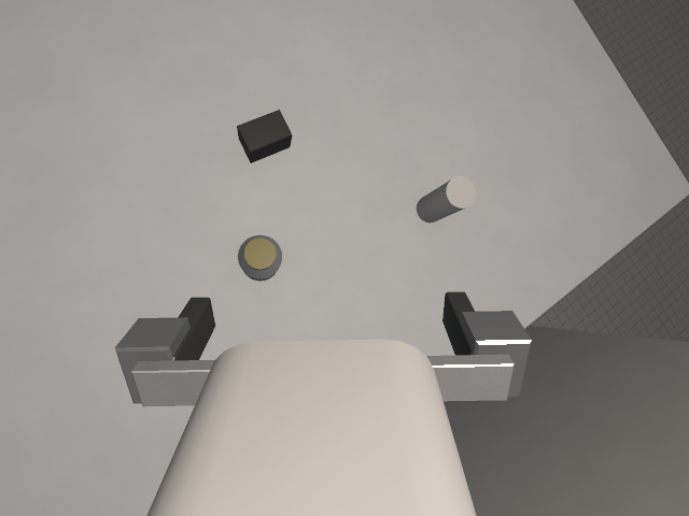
Estimate the left/right move needed to align the gripper with the cylinder at 447,199. Report lengths in centimetres. Round it.
=> right 12
how far the block at 264,135 from gripper fingers
Report lengths in centimetres. Round it. Number only.
=> 33
How far in front of the end effector tip, along its axis, is the bottle at 259,257 in centimetres? Round it. Number only.
=> 20
Looking at this frame, how far are the fingertips from point 34,176 in centimetres? Round it. Number only.
=> 43
In gripper-forward terms, how far away is the cylinder at 447,199 from the tips in centimetres? Round it. Number only.
=> 27
